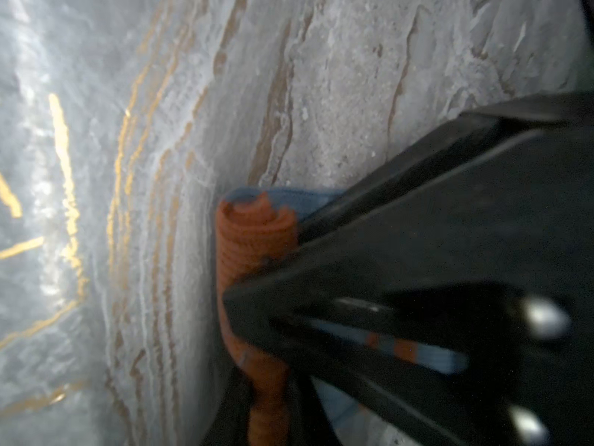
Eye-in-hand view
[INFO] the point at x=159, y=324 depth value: 78 mm.
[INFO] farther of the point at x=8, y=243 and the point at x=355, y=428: The point at x=355, y=428.
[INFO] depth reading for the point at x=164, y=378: 81 mm.
